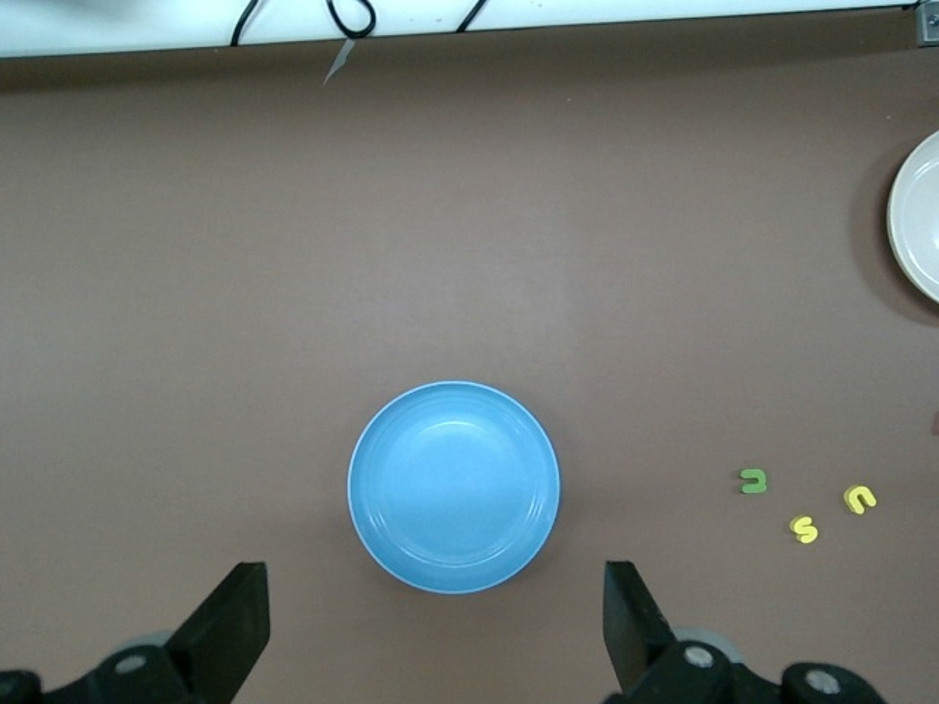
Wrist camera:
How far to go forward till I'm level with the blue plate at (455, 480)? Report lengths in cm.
38.0 centimetres
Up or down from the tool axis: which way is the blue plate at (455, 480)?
down
